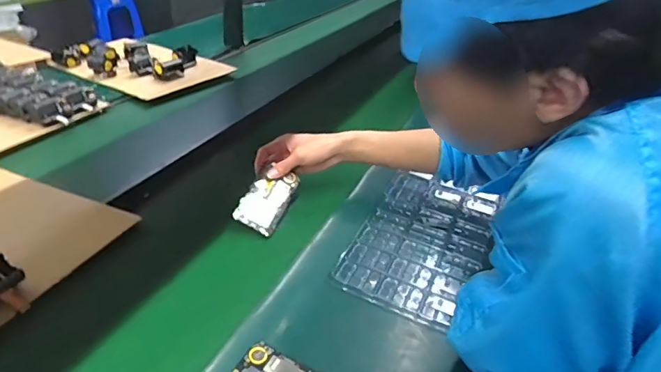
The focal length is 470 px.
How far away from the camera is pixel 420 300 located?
643mm

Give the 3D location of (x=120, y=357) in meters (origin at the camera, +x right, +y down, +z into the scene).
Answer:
(-0.271, 0.221, 0.603)

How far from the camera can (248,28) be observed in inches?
82.33

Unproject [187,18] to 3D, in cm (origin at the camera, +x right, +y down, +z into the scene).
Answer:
(-71.7, -84.4, 234.8)

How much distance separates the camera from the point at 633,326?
341mm

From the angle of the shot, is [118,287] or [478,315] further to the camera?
[118,287]

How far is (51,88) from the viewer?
3.380ft

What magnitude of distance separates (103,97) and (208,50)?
1.785 feet

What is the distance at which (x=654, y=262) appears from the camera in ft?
1.025

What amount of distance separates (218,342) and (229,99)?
78.8cm

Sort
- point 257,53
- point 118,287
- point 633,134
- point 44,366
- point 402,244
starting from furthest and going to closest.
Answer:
point 257,53 → point 402,244 → point 118,287 → point 44,366 → point 633,134

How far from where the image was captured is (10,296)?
57.2 cm

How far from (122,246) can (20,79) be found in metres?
0.665

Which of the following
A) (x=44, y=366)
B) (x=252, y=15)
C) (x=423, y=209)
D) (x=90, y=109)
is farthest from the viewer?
(x=252, y=15)

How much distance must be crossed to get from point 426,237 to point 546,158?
16.40 inches

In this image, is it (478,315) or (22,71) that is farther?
(22,71)

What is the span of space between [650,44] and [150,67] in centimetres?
114.9

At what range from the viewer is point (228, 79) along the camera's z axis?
129.2 centimetres

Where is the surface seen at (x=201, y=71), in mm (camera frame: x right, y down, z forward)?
(-354, -316, 1285)

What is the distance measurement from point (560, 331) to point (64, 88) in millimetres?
1063

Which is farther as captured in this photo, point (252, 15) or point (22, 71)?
point (252, 15)

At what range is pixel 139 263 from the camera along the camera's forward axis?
655mm

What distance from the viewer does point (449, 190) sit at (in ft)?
2.826
